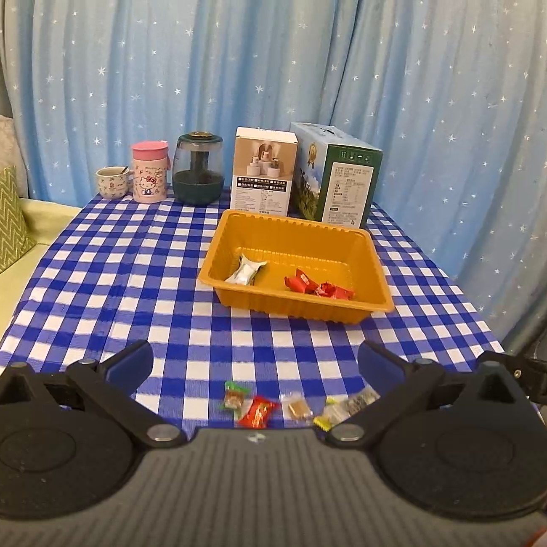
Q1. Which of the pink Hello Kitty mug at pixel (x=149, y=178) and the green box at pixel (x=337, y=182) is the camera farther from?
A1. The pink Hello Kitty mug.

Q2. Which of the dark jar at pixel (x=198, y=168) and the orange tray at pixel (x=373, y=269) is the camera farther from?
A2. The dark jar.

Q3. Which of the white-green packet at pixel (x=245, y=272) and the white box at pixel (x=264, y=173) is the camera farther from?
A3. The white box.

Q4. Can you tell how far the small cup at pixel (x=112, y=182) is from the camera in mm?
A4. 694 mm.

